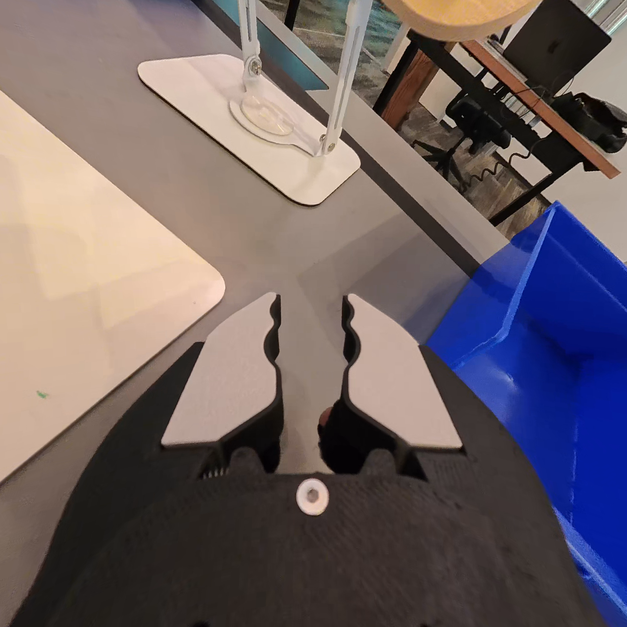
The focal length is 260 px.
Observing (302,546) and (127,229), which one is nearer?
(302,546)

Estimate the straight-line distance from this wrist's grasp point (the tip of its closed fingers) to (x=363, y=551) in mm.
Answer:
112

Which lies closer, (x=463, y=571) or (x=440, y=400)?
(x=463, y=571)

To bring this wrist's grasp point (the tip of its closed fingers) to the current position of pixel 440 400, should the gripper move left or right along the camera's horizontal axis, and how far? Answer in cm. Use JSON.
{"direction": "right", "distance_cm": 3.6}

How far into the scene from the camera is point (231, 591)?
39mm

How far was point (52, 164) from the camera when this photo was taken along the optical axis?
182mm

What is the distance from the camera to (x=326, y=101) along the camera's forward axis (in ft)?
1.348

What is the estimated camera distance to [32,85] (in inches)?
8.07

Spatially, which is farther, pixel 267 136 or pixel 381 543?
pixel 267 136

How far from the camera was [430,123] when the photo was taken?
3.074m

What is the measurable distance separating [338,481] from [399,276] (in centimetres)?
25.9

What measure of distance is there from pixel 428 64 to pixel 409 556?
2845 millimetres

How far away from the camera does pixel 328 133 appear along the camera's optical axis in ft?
0.920

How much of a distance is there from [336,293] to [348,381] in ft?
0.529

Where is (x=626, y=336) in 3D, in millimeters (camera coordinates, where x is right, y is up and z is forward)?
(365, -27, 307)

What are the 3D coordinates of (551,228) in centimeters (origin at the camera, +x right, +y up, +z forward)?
(27.6, 9.8, 30.6)

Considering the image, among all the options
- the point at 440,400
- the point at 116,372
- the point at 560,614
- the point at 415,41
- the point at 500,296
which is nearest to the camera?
the point at 560,614

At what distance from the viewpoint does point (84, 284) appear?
15.6 centimetres

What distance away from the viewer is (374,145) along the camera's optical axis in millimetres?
410

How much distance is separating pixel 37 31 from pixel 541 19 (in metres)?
1.786

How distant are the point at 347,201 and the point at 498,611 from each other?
32.2 cm

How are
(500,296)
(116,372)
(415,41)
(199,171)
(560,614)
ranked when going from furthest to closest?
(415,41), (199,171), (500,296), (116,372), (560,614)

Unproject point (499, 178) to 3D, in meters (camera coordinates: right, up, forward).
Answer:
(2.273, 1.643, 3.209)

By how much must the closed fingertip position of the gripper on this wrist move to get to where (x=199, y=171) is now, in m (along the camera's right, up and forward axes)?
(-0.101, 0.118, 0.091)

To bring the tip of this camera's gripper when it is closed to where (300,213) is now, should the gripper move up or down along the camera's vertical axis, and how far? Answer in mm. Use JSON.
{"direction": "up", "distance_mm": 93}

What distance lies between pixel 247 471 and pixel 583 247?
1.357 feet

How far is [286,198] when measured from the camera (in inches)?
10.51
